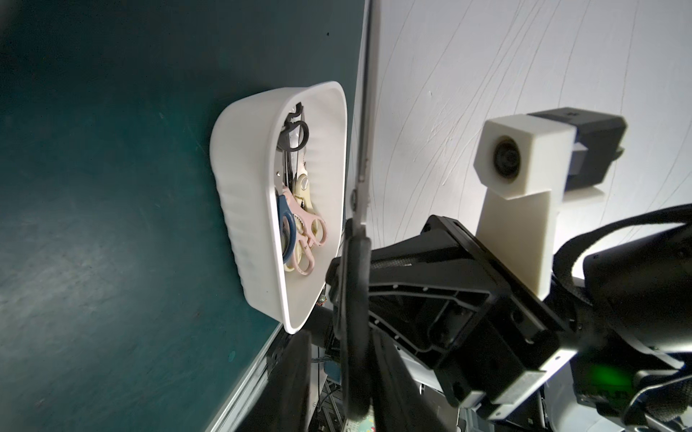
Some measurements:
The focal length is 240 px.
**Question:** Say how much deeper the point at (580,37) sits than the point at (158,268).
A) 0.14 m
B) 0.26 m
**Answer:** B

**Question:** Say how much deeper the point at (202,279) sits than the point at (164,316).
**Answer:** 0.03 m

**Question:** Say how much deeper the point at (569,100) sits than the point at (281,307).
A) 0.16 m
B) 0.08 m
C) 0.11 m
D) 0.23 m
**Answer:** D

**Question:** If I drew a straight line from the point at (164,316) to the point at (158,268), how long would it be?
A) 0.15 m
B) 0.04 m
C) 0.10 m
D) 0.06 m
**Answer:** B

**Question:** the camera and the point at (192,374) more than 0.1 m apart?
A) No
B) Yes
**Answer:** B

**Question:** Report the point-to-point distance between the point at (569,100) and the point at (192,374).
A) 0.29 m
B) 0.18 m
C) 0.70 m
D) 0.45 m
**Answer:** C

